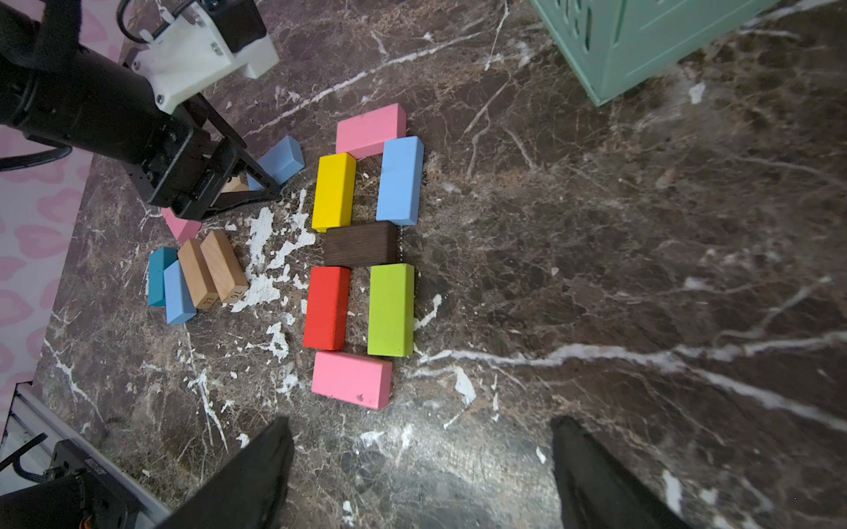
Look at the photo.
Distance from the fingertips to the bottom pink brick near column 351, row 378: 13 centimetres.
The red brick near column 327, row 307 lies roughly 16 centimetres from the fingertips.
